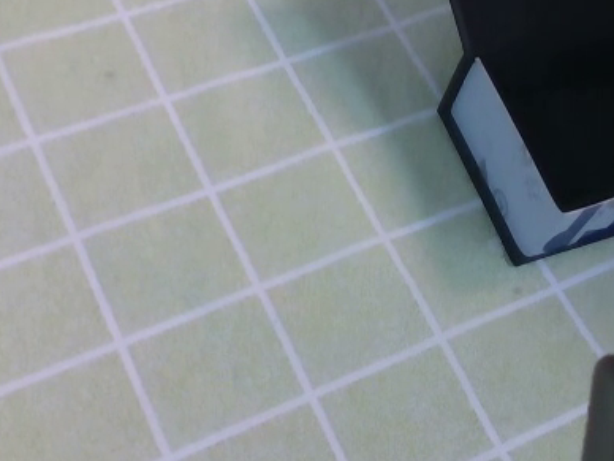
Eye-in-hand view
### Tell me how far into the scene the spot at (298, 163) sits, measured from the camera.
Approximately 338 millimeters

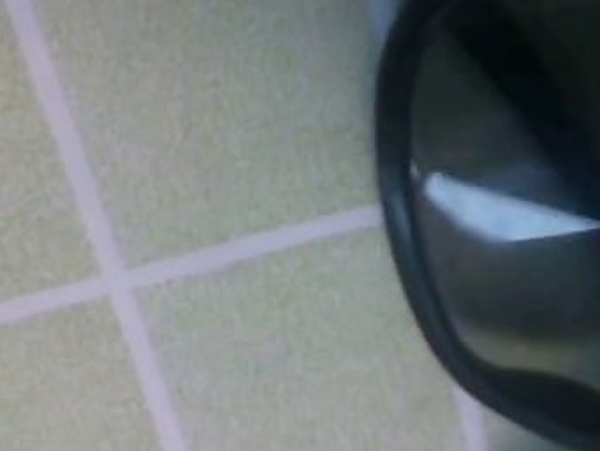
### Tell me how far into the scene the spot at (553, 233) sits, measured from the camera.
Approximately 131 millimeters

